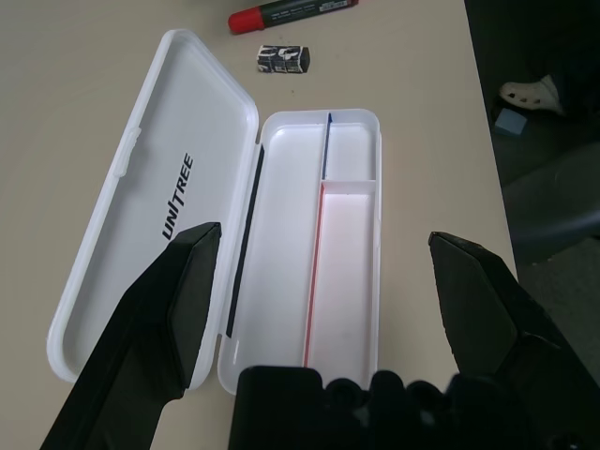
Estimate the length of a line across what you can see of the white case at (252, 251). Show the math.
Physical span ≈ 15.5 cm
Opposite edges: (100, 195), (377, 298)
Apparent span = √((377 - 100)² + (298 - 195)²) = 296 px
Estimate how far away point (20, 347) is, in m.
0.24
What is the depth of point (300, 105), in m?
0.30
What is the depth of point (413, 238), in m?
0.23
